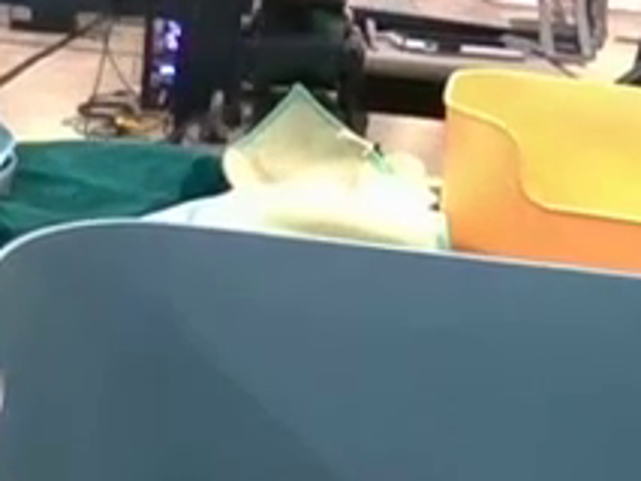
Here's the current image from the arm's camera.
Is it more than 0.17 m from the camera to pixel [245, 350]?
A: Yes
B: No

A

Okay, pixel [164, 199] versus pixel [320, 431]: which one's closer to the camera?
A: pixel [320, 431]
B: pixel [164, 199]

A

Report the depth value at pixel [245, 254].
A: 0.48 m
B: 0.31 m
C: 0.13 m
D: 0.20 m

B

depth from camera for pixel [470, 82]
A: 1.24 m
B: 2.16 m
C: 0.71 m
D: 3.78 m

C

